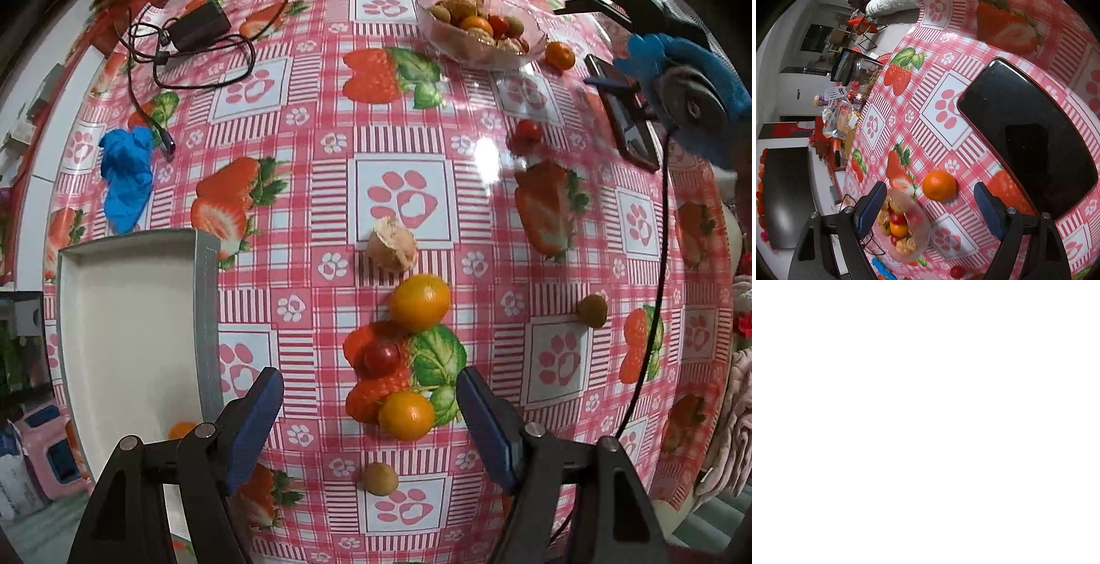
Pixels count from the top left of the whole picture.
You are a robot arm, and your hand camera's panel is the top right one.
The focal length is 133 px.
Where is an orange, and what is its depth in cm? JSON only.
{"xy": [939, 185], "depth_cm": 13.1}
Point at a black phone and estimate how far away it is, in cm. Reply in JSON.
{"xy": [1029, 133], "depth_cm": 9.1}
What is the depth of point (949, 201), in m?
0.156
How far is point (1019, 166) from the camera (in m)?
0.098
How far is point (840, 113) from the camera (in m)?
0.546
